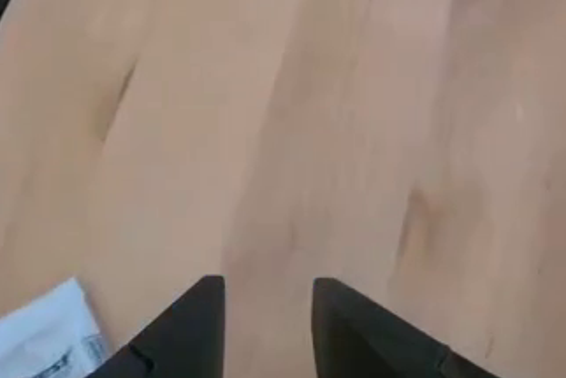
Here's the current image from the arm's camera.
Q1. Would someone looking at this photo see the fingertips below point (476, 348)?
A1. no

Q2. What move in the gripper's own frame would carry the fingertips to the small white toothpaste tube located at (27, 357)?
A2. 0.064 metres to the left, 0.039 metres down, 0.034 metres forward

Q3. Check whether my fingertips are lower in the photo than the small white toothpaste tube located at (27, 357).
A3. no

